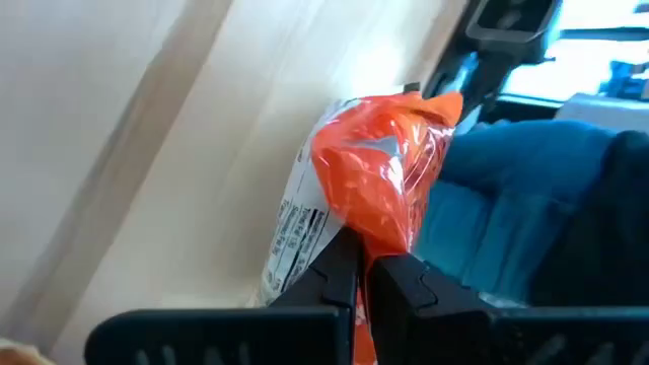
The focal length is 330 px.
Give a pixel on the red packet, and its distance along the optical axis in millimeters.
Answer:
[367, 232], 90 millimeters

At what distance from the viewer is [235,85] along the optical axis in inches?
4.65

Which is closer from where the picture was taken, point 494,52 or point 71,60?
point 71,60

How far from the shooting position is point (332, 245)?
3.54 inches

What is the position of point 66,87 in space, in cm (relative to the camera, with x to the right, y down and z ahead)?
(-6.8, -2.6, 8.5)

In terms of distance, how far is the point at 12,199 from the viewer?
0.085 m

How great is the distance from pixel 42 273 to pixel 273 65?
0.329ft

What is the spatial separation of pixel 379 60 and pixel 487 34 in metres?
0.084

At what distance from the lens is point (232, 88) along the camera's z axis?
0.118 meters

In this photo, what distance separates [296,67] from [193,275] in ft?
0.307

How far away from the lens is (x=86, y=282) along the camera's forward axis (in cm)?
10.4

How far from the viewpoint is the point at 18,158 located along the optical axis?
0.273 feet

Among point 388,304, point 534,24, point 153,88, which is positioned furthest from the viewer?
point 534,24

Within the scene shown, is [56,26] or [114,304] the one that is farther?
[114,304]

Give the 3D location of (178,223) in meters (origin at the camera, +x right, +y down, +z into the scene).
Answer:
(-0.054, 0.014, 0.120)

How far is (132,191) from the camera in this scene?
0.105 metres

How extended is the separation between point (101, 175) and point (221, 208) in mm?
43

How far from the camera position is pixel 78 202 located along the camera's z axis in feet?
0.312
